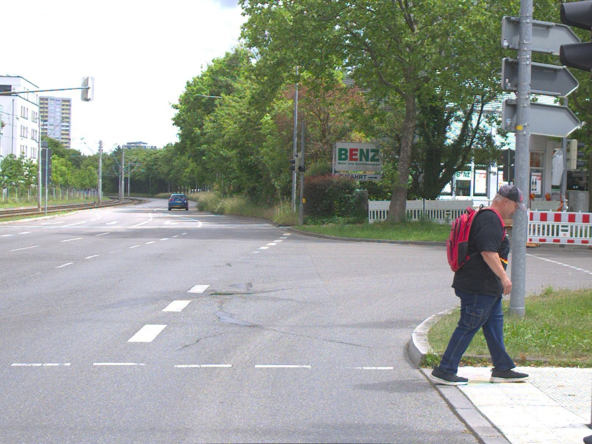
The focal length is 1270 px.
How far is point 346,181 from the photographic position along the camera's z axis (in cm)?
5383

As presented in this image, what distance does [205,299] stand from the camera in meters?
17.5

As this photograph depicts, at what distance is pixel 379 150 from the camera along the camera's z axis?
55187 millimetres

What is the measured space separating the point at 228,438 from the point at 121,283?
1282 cm

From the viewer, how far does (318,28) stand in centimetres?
4175

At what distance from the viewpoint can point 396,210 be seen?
162ft

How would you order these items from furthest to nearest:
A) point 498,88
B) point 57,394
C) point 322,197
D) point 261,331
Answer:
1. point 322,197
2. point 498,88
3. point 261,331
4. point 57,394

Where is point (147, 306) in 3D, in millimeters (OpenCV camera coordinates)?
(-1912, 1078, 16314)

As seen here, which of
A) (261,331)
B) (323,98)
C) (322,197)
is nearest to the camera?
(261,331)

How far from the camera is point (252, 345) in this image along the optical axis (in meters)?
12.7

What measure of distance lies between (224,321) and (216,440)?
270 inches

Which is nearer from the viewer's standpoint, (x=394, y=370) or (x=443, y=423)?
(x=443, y=423)

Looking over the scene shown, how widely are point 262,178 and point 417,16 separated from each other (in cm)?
2990

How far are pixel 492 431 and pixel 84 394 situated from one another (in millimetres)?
3257

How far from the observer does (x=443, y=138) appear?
52923mm

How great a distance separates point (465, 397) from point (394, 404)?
0.58 metres

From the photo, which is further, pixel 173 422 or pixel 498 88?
pixel 498 88

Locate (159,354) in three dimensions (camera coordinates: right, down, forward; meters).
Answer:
(-1.28, 1.23, 11.86)

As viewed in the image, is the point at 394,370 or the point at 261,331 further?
the point at 261,331

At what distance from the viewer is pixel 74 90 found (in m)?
52.7

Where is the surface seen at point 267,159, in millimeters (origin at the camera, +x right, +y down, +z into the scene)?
(-1460, -3209, 65688)

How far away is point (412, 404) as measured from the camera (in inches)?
374

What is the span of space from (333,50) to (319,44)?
500 centimetres
